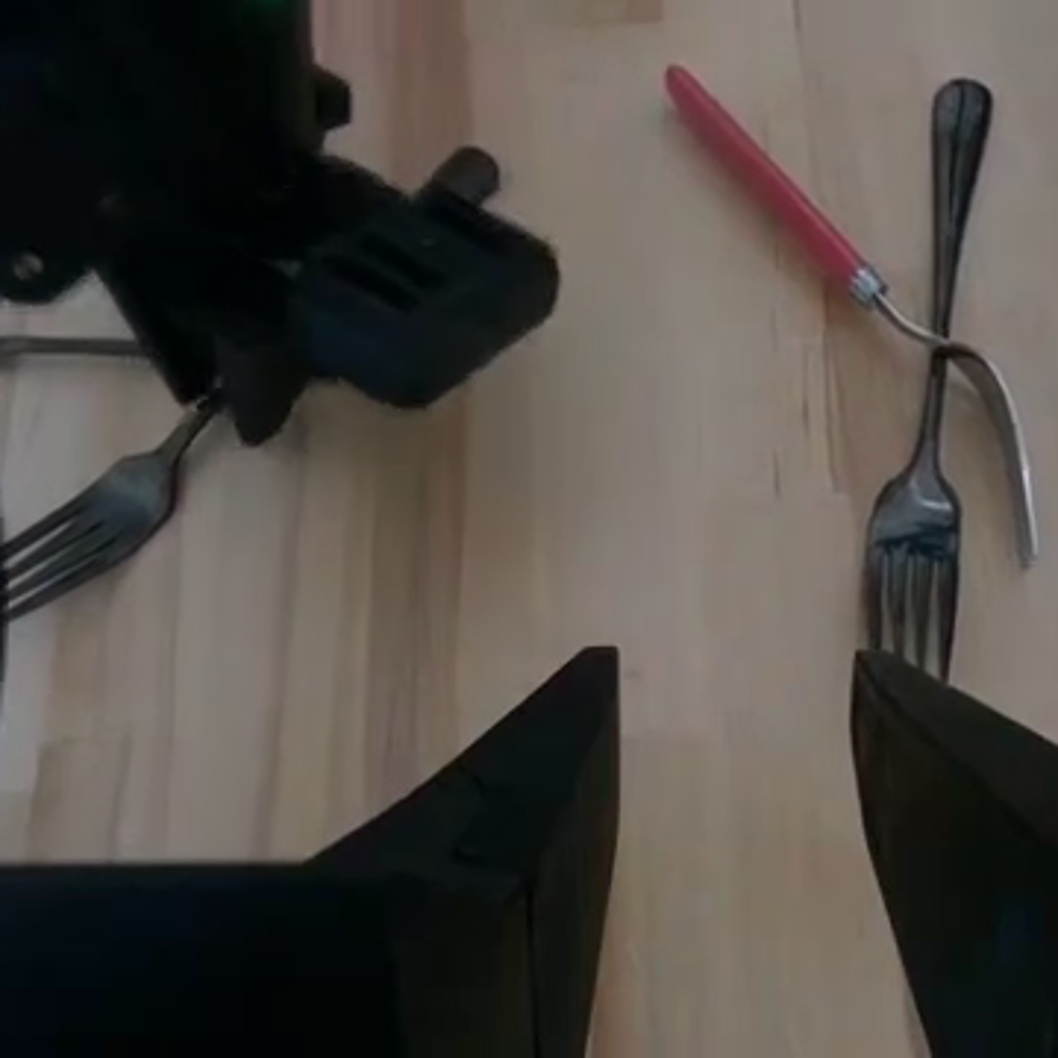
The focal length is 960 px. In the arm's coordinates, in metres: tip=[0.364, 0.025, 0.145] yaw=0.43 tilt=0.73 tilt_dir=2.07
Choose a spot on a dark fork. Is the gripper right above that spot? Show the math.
Dark fork: at (912, 556)
Going straight down, the gripper lands at: (750, 821)
Error right in the image ≈ 0.048 m
Error up in the image ≈ 0.071 m
Image right, in the arm's axes = (cos(yaw), sin(yaw)) = (cos(0.43), sin(0.43)) = (0.909, 0.417)
Image up, in the arm's axes = (-sin(yaw), cos(yaw)) = (-0.417, 0.909)
Move = error right · image right + error up · image up = 0.048 · (0.909, 0.417) + 0.071 · (-0.417, 0.909) = (0.014, 0.085) m
Target = tip + move = (0.364, 0.025) + (0.014, 0.085) = (0.378, 0.110) m
Distance to move = √(0.014² + 0.085²) = 0.086 m
Lined up (within 0.02 m)? 0.086 ≥ 0.02, so no
